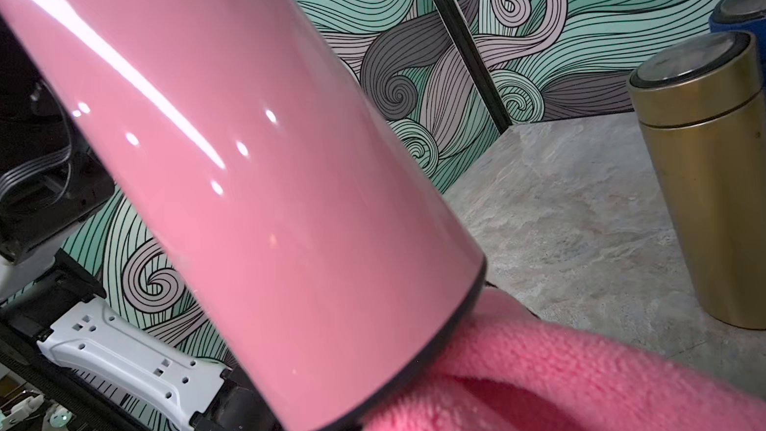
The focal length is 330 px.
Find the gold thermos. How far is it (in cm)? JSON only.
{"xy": [713, 189], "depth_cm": 22.9}
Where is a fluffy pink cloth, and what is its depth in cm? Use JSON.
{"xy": [585, 413], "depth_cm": 6.1}
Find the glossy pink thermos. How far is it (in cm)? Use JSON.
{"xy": [229, 133], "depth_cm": 5.9}
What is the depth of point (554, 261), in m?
0.450
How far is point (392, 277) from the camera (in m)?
0.062
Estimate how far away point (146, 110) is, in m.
0.059
